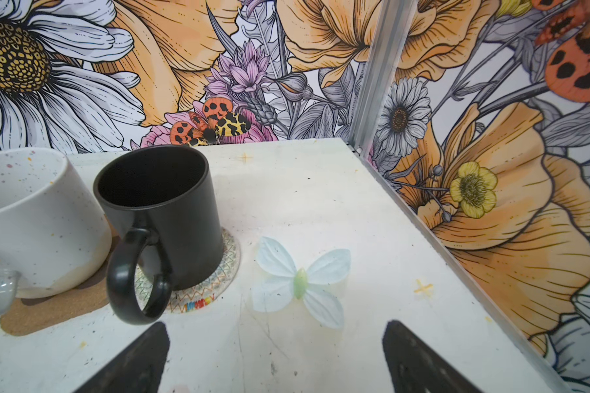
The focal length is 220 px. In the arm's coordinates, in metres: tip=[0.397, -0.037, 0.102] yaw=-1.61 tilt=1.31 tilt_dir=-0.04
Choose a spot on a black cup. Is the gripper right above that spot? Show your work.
Black cup: pixel (152, 189)
Where the gripper would land: (271, 390)
Error right in the picture ≈ -0.113 m
Error up in the picture ≈ 0.130 m
Picture right, in the arm's axes = (cos(yaw), sin(yaw)) = (cos(-1.61), sin(-1.61)) = (-0.039, -0.999)
Picture up, in the arm's axes = (-sin(yaw), cos(yaw)) = (0.999, -0.039)
Move = error right * picture right + error up * picture up = -0.113 * (-0.039, -0.999) + 0.130 * (0.999, -0.039) = (0.134, 0.108) m
Goal = tip + move = (0.397, -0.037) + (0.134, 0.108) = (0.531, 0.071) m
Length of the move = sqrt(0.134^2 + 0.108^2) = 0.172 m
Lined up (within 0.02 m)? 0.172 >= 0.02, so no
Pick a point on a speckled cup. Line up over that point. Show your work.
Speckled cup: pixel (38, 230)
Where the gripper would land: (271, 390)
Error right in the picture ≈ -0.166 m
Error up in the picture ≈ 0.072 m
Picture right, in the arm's axes = (cos(yaw), sin(yaw)) = (cos(-1.61), sin(-1.61)) = (-0.039, -0.999)
Picture up, in the arm's axes = (-sin(yaw), cos(yaw)) = (0.999, -0.039)
Move = error right * picture right + error up * picture up = -0.166 * (-0.039, -0.999) + 0.072 * (0.999, -0.039) = (0.078, 0.163) m
Goal = tip + move = (0.397, -0.037) + (0.078, 0.163) = (0.475, 0.126) m
Length of the move = sqrt(0.078^2 + 0.163^2) = 0.181 m
Already lined up (within 0.02 m)? 0.181 >= 0.02, so no
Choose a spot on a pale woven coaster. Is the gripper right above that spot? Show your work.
Pale woven coaster: pixel (189, 299)
Where the gripper would land: (271, 390)
Error right in the picture ≈ -0.075 m
Error up in the picture ≈ 0.062 m
Picture right, in the arm's axes = (cos(yaw), sin(yaw)) = (cos(-1.61), sin(-1.61)) = (-0.039, -0.999)
Picture up, in the arm's axes = (-sin(yaw), cos(yaw)) = (0.999, -0.039)
Move = error right * picture right + error up * picture up = -0.075 * (-0.039, -0.999) + 0.062 * (0.999, -0.039) = (0.065, 0.073) m
Goal = tip + move = (0.397, -0.037) + (0.065, 0.073) = (0.462, 0.036) m
Length of the move = sqrt(0.065^2 + 0.073^2) = 0.098 m
Lined up (within 0.02 m)? 0.098 >= 0.02, so no
